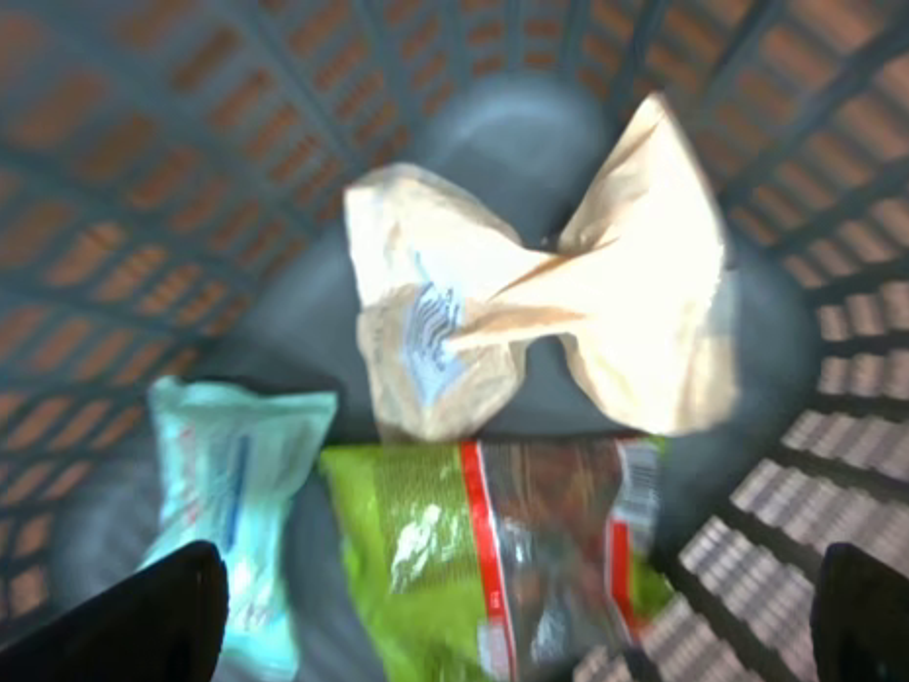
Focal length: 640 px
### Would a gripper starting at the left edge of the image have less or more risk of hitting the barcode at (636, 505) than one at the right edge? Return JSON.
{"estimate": "less"}

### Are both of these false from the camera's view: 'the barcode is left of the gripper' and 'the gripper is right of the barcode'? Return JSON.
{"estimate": "yes"}

